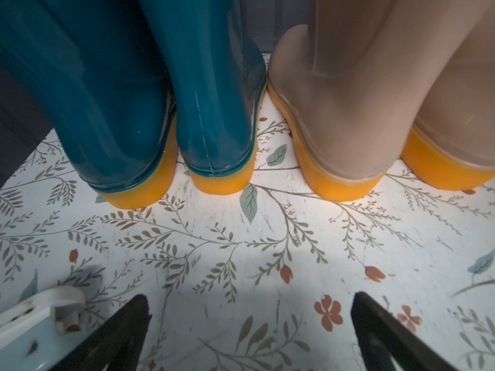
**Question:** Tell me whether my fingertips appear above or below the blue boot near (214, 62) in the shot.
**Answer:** Below

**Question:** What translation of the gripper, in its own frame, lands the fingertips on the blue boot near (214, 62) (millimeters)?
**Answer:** 16 to the left / 92 up / 47 forward

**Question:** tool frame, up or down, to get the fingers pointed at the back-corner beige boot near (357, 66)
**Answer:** up

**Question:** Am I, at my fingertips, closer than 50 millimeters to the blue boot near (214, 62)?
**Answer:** No

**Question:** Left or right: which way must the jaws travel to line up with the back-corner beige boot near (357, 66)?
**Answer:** right

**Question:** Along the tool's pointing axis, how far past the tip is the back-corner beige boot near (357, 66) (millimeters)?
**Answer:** 53

